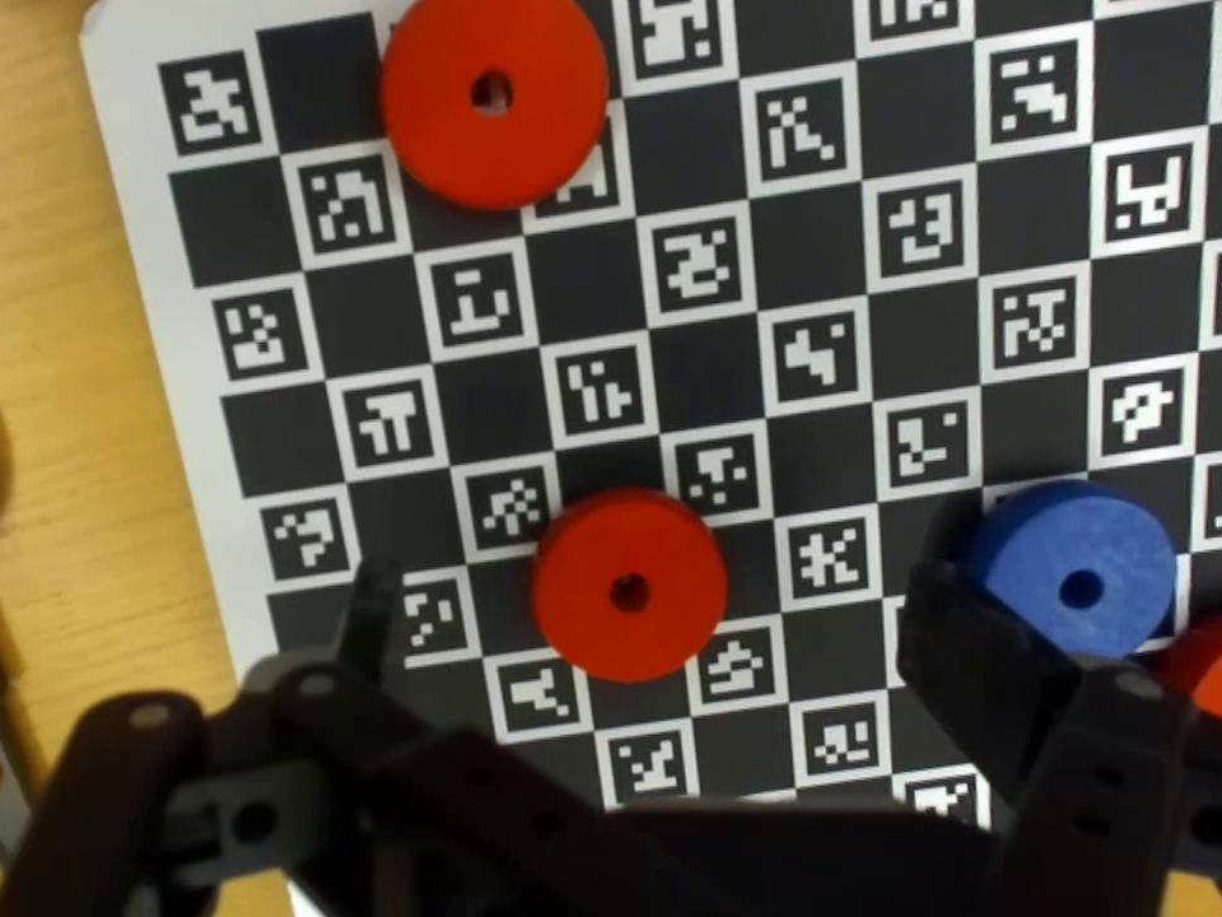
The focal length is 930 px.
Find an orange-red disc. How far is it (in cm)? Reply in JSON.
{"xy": [584, 567], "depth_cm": 17.1}
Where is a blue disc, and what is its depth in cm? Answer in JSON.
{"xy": [1087, 549], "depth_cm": 17.2}
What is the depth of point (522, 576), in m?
0.184
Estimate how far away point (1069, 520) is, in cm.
17.0
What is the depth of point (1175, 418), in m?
0.176
